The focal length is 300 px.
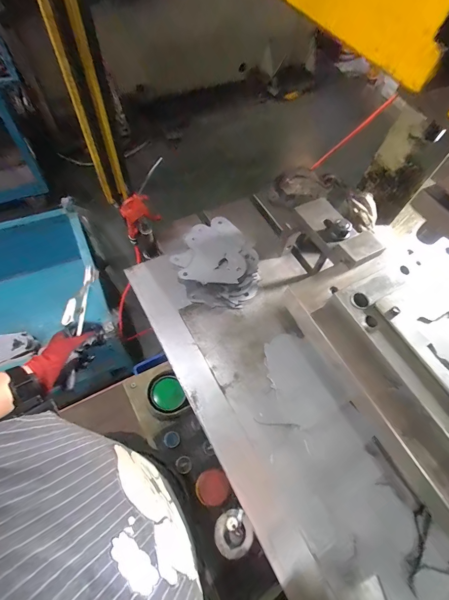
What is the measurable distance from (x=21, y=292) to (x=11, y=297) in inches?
2.34

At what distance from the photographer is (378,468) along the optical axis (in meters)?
0.520

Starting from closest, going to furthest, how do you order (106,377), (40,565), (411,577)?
(40,565) → (411,577) → (106,377)

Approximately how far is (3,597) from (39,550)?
0.093ft

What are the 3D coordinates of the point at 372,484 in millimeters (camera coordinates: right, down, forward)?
(256, 317, 510)

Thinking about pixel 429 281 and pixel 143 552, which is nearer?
pixel 143 552

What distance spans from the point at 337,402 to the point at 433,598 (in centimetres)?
29.0

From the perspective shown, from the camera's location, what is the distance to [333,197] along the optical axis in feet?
2.530

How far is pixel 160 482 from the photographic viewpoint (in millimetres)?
359

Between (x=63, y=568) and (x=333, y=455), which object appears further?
(x=333, y=455)

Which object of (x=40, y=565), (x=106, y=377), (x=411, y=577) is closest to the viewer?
(x=40, y=565)

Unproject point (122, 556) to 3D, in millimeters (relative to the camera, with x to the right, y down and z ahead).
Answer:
(-77, 193, 222)

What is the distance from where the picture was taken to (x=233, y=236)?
0.666 meters

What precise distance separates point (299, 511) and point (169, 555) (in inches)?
12.42

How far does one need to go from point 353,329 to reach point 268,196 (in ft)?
1.824

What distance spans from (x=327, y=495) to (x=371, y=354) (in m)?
0.261

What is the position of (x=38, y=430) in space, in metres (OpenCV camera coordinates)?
(-0.165, 0.115, 0.262)

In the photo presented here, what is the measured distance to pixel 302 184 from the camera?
2.703 ft

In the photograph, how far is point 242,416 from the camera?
554 millimetres

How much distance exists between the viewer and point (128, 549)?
0.230m

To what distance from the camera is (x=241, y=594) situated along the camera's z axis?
488mm

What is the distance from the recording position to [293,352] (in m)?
0.605
